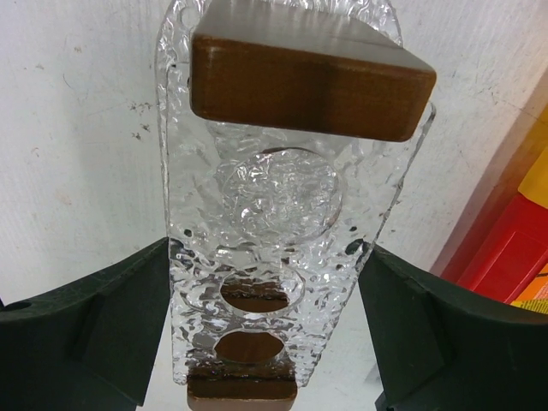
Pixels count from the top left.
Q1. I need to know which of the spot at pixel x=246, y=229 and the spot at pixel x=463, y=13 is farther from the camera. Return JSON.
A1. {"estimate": "spot at pixel x=463, y=13"}

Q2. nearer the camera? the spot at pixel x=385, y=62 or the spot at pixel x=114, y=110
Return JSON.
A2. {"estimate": "spot at pixel x=385, y=62"}

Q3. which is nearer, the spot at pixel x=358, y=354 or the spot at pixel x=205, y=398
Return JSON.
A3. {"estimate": "spot at pixel x=205, y=398"}

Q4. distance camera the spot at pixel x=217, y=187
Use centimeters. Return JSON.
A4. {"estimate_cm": 10.0}

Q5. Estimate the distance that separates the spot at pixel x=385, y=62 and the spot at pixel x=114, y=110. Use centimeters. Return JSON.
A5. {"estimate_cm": 14.5}

